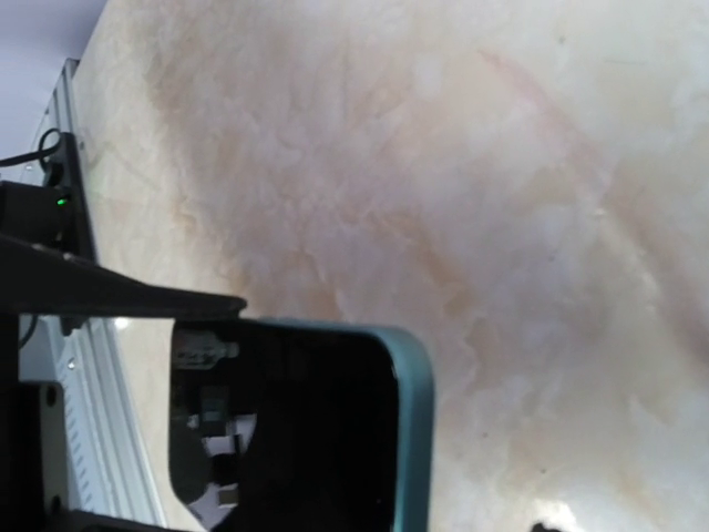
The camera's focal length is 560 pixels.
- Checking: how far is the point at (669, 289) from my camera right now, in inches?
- About 5.4 inches from the camera.
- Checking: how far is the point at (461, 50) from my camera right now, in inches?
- About 7.6 inches from the camera.
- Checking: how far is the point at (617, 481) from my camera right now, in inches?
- About 5.5 inches from the camera.
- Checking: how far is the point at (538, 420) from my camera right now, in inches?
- About 6.3 inches from the camera.
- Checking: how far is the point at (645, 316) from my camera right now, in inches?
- About 5.5 inches from the camera.
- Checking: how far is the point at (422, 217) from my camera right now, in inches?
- About 7.8 inches from the camera.
